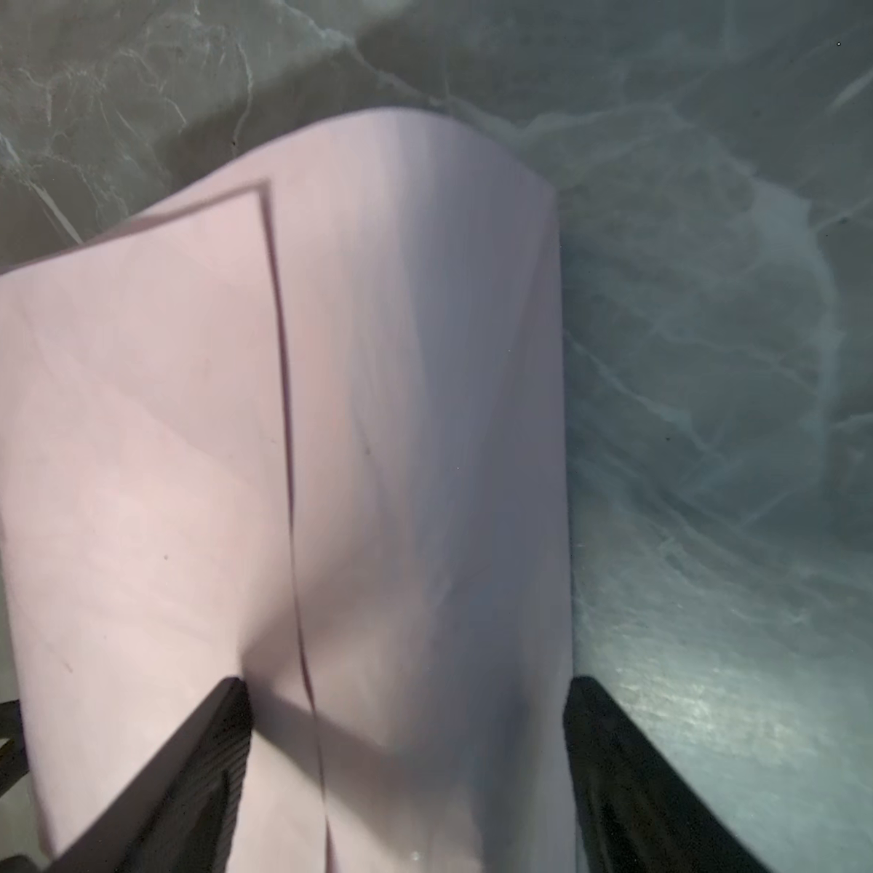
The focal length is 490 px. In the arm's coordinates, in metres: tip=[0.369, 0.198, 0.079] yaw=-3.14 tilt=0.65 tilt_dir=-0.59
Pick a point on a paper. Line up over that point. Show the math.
Paper: pixel (273, 380)
Where the gripper would land: (515, 576)
Gap right in the image: about -0.014 m
Gap up in the image: about 0.058 m
Image right, in the arm's axes = (cos(yaw), sin(yaw)) = (cos(-3.14), sin(-3.14)) = (-1.000, -0.002)
Image up, in the arm's axes = (-sin(yaw), cos(yaw)) = (0.002, -1.000)
Move = gap right * image right + gap up * image up = -0.014 * (-1.000, -0.002) + 0.058 * (0.002, -1.000) = (0.014, -0.058) m
Target = tip + move = (0.369, 0.198) + (0.014, -0.058) = (0.383, 0.140) m
Distance to move = sqrt(0.014^2 + (-0.058)^2) = 0.060 m
Already lined up (within 0.02 m)? 0.060 >= 0.02, so no
